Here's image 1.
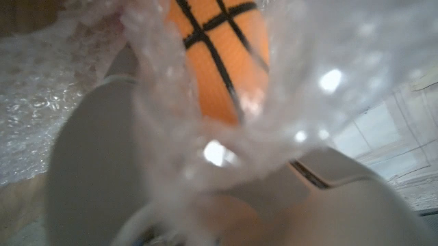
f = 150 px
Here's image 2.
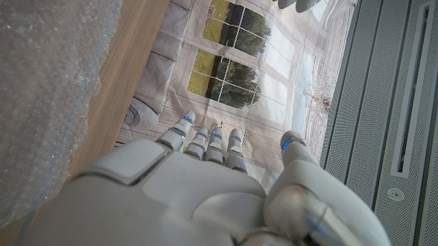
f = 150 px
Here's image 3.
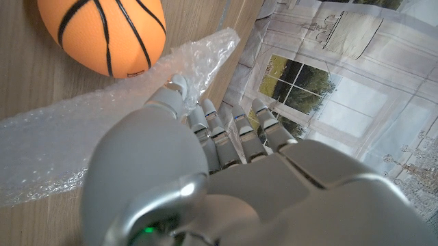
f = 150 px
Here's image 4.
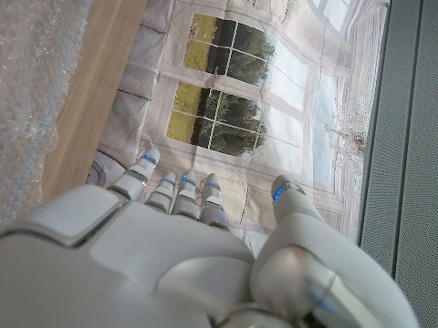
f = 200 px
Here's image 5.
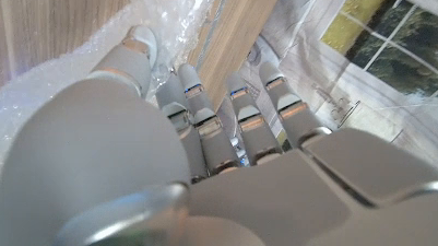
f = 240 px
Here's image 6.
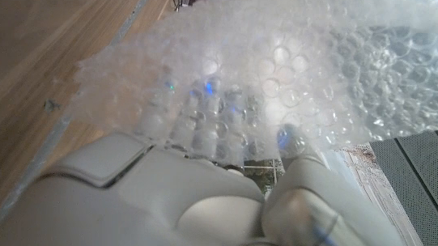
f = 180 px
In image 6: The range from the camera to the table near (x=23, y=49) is 147 mm.
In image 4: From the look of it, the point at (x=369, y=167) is 1470 mm from the camera.
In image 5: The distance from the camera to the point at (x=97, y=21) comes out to 286 mm.
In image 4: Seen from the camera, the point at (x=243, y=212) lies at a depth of 601 mm.
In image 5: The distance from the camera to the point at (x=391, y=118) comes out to 604 mm.
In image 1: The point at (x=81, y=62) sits 122 mm from the camera.
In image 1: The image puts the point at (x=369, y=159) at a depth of 519 mm.
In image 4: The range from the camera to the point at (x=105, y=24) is 334 mm.
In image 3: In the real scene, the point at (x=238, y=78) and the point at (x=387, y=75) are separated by 499 mm, point to point.
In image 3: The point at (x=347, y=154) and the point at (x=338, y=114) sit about 141 mm from each other.
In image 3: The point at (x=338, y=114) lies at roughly 542 mm from the camera.
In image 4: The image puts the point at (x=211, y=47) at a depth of 578 mm.
